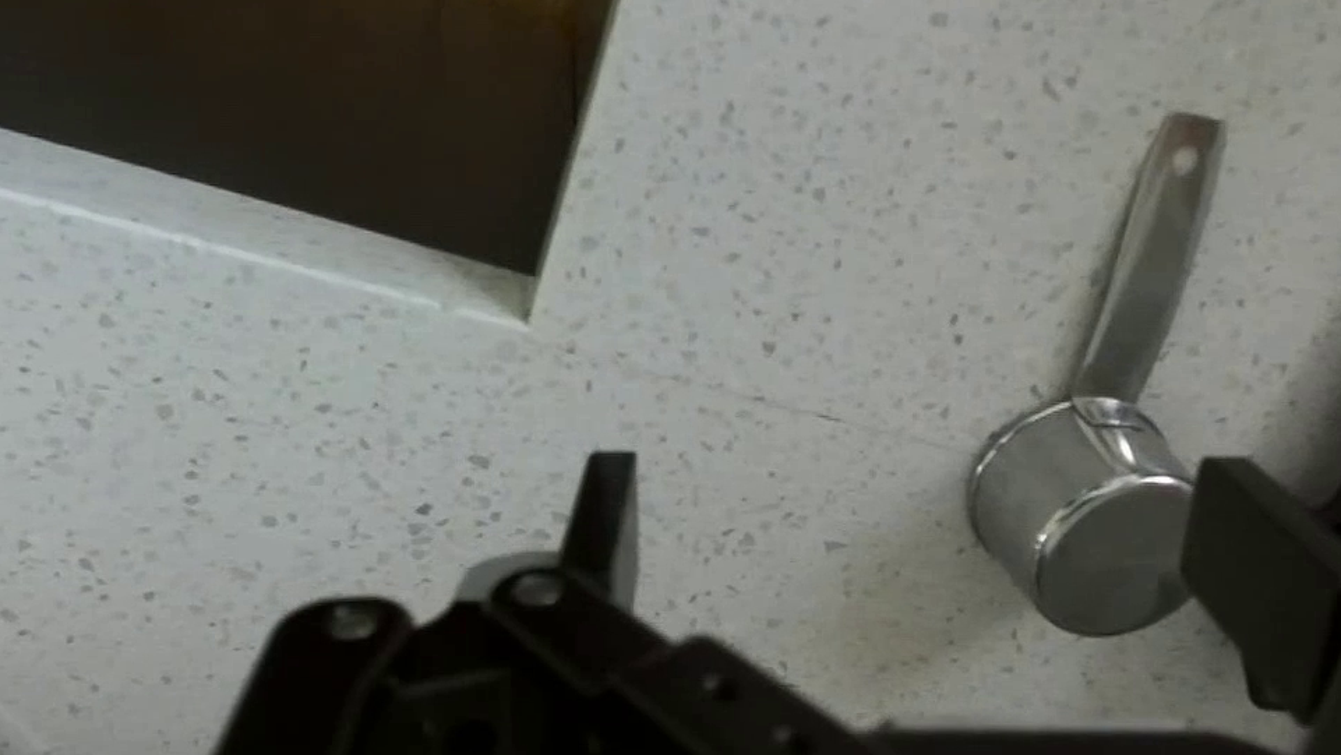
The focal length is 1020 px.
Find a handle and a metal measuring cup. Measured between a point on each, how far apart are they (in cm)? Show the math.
Handle: pixel (1174, 186), depth ≈ 23.3 cm
Metal measuring cup: pixel (1080, 486), depth ≈ 23.8 cm
Gap across the image ≈ 7.1 cm
Depth gap = 23.8 − 23.3 = 0.5 cm
Distance = √(gap across the image² + depth gap²) = √(7.1² + 0.5²) = 7.1 cm
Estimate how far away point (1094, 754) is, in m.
0.09
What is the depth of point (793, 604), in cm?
27.3
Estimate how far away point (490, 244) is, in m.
0.25
